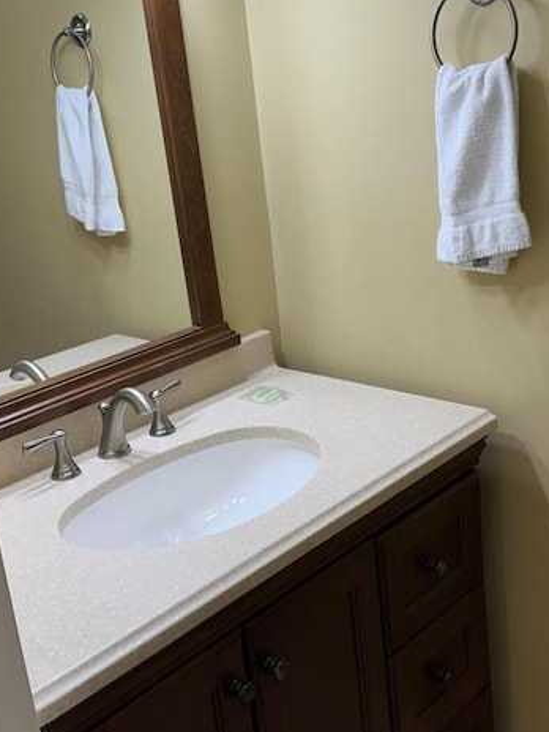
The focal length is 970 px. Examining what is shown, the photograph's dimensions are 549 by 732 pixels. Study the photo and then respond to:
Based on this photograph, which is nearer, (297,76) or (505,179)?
(505,179)

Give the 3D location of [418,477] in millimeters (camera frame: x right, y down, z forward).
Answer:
(237, 183, 1584)

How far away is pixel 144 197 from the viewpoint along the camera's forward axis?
6.05 feet

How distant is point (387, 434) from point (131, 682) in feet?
2.19

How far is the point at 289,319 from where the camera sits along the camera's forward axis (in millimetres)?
2090

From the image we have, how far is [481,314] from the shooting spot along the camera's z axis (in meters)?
1.75

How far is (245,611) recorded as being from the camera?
1.35m

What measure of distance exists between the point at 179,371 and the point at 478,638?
0.78 metres

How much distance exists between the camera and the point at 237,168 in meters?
1.96

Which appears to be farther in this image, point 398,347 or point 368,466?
point 398,347

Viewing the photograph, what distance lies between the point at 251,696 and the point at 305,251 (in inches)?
37.3

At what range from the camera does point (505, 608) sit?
1.91 m

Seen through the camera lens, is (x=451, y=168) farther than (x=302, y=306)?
No

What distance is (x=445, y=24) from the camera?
1.63m

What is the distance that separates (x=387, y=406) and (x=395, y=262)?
0.90 ft

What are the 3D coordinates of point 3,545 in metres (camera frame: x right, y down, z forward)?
(-0.41, 0.27, 1.48)

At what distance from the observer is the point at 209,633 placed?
1.30m

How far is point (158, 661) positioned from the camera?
48.9 inches

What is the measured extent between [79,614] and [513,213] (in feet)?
3.02

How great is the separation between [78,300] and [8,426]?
0.27 metres

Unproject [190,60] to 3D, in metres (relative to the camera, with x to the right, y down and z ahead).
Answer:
(-0.16, -0.58, 1.85)
